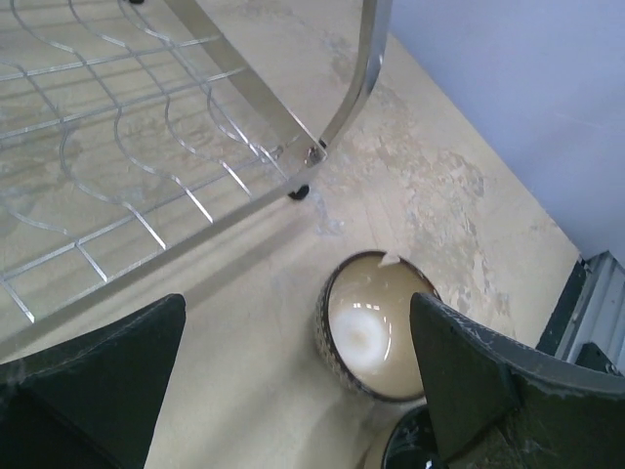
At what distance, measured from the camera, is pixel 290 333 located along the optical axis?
303 millimetres

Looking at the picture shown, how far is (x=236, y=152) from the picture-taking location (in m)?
0.358

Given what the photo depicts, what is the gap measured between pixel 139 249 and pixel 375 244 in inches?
8.57

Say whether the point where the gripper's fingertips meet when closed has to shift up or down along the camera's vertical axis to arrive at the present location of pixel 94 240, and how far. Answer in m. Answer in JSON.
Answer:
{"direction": "up", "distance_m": 0.023}

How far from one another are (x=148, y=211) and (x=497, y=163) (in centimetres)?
49.4

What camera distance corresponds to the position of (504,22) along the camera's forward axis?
0.527 metres

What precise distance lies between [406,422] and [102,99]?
1.145 feet

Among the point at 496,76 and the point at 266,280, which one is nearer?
the point at 266,280

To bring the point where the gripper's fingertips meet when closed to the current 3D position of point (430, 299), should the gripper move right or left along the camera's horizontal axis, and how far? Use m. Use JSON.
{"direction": "right", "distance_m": 0.048}

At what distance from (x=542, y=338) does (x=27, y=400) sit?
49.4cm

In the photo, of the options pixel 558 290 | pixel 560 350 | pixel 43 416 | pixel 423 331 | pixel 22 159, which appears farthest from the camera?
pixel 558 290

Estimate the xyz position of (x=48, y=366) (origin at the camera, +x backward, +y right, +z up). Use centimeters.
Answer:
(-7.8, -5.6, -2.7)

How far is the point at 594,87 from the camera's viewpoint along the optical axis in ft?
1.622

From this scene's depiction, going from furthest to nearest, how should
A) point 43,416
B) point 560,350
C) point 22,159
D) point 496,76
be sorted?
point 496,76 > point 560,350 > point 22,159 > point 43,416

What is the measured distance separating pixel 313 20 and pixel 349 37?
55 millimetres

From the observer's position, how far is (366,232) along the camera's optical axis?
0.388m

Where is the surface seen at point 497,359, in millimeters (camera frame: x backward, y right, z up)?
(-82, 39, -26)

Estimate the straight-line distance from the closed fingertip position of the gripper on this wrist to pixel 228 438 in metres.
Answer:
0.158

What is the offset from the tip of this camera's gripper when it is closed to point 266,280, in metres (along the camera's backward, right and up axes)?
(-0.166, -0.034, -0.011)

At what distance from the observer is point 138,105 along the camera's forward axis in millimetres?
333

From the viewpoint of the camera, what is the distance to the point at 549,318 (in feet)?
1.512

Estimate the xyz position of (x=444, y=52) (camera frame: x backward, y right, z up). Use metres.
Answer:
(-0.593, 0.200, 0.292)

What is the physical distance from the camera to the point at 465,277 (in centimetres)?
42.3

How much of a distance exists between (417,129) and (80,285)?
0.429 meters

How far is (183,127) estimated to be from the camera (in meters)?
0.343

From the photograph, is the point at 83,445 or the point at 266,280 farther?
the point at 266,280
